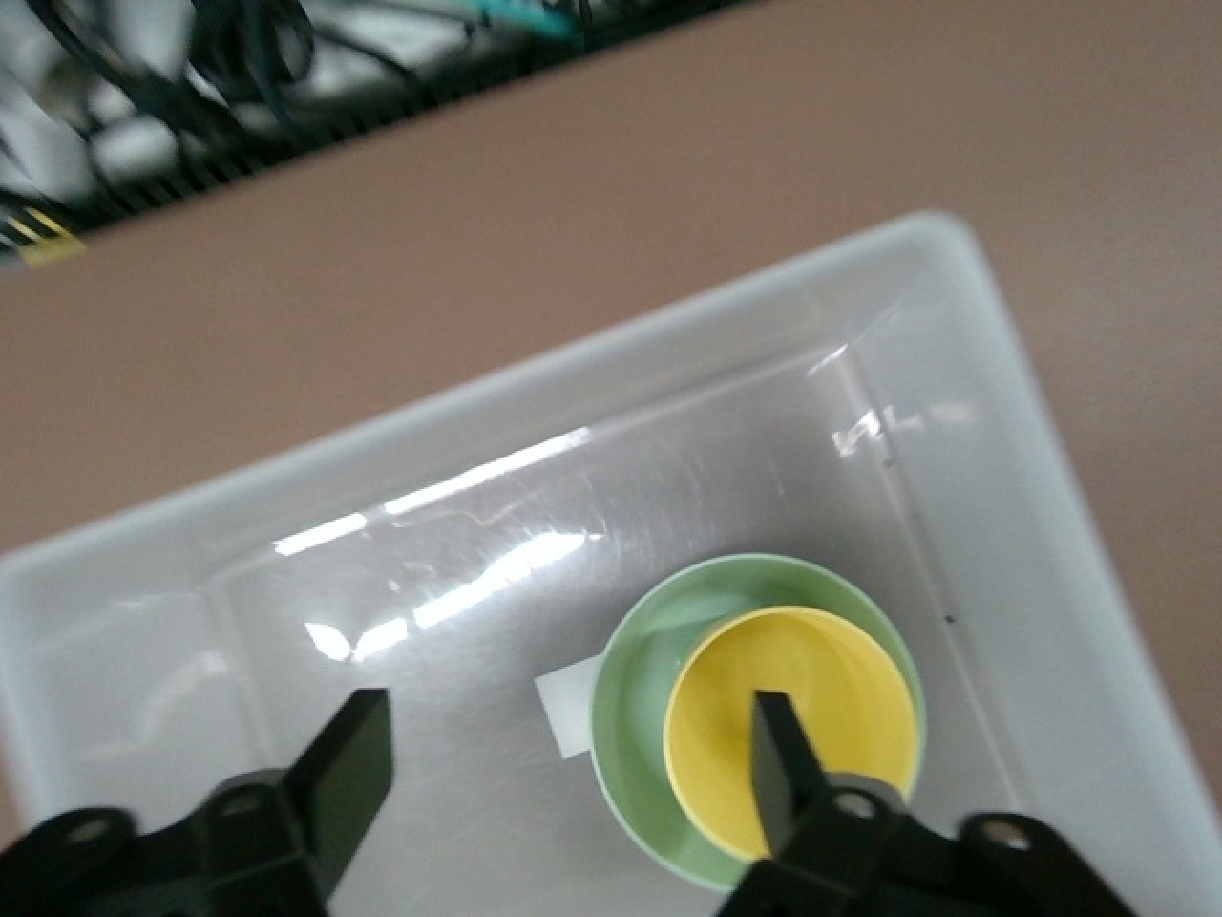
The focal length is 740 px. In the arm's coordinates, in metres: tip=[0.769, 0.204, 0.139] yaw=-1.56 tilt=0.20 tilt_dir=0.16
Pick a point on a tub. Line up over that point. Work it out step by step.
Tub: pixel (115, 633)
Going straight down, the gripper lands at: (599, 667)
Gap right in the image ≈ -0.177 m
Gap up in the image ≈ 0.015 m
Image right, in the arm's axes = (cos(yaw), sin(yaw)) = (cos(-1.56), sin(-1.56)) = (0.011, -1.000)
Image up, in the arm's axes = (-sin(yaw), cos(yaw)) = (1.000, 0.011)
Move = gap right × image right + gap up × image up = -0.177 × (0.011, -1.000) + 0.015 × (1.000, 0.011) = (0.013, 0.177) m
Target = tip + move = (0.769, 0.204) + (0.013, 0.177) = (0.782, 0.381) m
Length of the move = √(0.013² + 0.177²) = 0.177 m
Lined up already (within 0.02 m)? 0.177 ≥ 0.02, so no
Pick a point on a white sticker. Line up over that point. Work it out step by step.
White sticker: pixel (569, 705)
Going straight down, the gripper lands at: (599, 667)
Gap right in the image ≈ -0.015 m
Gap up in the image ≈ -0.023 m
Image right, in the arm's axes = (cos(yaw), sin(yaw)) = (cos(-1.56), sin(-1.56)) = (0.011, -1.000)
Image up, in the arm's axes = (-sin(yaw), cos(yaw)) = (1.000, 0.011)
Move = gap right × image right + gap up × image up = -0.015 × (0.011, -1.000) + (-0.023) × (1.000, 0.011) = (-0.023, 0.015) m
Target = tip + move = (0.769, 0.204) + (-0.023, 0.015) = (0.746, 0.219) m
Length of the move = √((-0.023)² + 0.015²) = 0.027 m
Lined up already (within 0.02 m)? 0.027 ≥ 0.02, so no
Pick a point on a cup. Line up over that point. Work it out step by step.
Cup: pixel (841, 669)
Going straight down, the gripper lands at: (599, 667)
Gap right in the image ≈ 0.083 m
Gap up in the image ≈ 0.002 m
Image right, in the arm's axes = (cos(yaw), sin(yaw)) = (cos(-1.56), sin(-1.56)) = (0.011, -1.000)
Image up, in the arm's axes = (-sin(yaw), cos(yaw)) = (1.000, 0.011)
Move = gap right × image right + gap up × image up = 0.083 × (0.011, -1.000) + 0.002 × (1.000, 0.011) = (0.003, -0.083) m
Target = tip + move = (0.769, 0.204) + (0.003, -0.083) = (0.772, 0.121) m
Length of the move = √(0.003² + (-0.083)²) = 0.083 m
Lined up already (within 0.02 m)? 0.083 ≥ 0.02, so no
